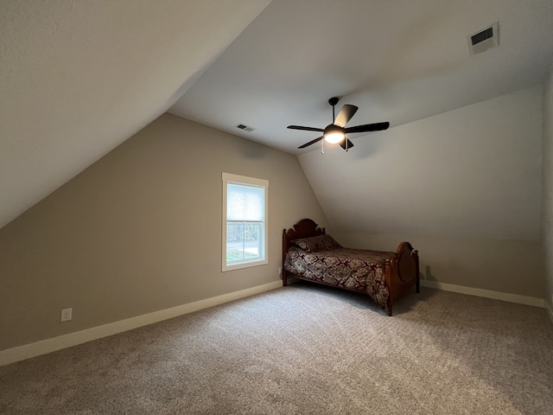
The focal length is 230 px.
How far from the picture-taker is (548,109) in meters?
2.41

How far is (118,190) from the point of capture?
9.01ft

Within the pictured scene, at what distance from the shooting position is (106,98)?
4.41 feet

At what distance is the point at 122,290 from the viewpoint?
271 centimetres

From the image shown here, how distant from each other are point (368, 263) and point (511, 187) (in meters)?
2.23

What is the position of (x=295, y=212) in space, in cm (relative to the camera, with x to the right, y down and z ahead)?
(39, 10, 487)

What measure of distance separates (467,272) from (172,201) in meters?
5.05

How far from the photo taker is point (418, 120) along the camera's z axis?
3293 millimetres

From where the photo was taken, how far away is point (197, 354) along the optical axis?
87.2 inches

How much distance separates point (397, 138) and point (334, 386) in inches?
132

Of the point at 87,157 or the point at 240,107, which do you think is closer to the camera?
the point at 87,157

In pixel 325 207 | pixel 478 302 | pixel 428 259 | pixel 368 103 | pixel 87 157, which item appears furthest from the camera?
pixel 325 207

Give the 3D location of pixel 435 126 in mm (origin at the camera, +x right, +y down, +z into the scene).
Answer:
(2184, -1113, 3221)

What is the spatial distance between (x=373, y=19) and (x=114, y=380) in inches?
135

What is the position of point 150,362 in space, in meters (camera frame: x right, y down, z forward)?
(-1.12, 1.39, 2.09)

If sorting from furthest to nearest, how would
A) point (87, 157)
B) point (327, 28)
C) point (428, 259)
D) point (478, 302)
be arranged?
point (428, 259) → point (478, 302) → point (87, 157) → point (327, 28)

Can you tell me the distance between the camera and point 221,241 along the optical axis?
3.65 metres

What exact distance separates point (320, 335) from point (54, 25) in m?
2.99

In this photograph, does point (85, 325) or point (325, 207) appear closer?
point (85, 325)

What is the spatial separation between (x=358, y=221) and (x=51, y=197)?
507cm

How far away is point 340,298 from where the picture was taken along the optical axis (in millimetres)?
3885

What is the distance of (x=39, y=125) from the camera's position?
42.8 inches
